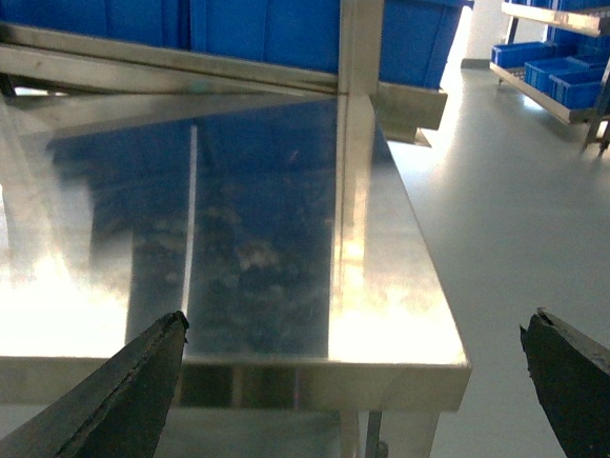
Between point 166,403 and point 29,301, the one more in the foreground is point 166,403.
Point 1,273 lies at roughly 0.281 m from the camera.
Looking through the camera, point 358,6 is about 0.622 m away.
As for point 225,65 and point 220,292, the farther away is point 225,65.
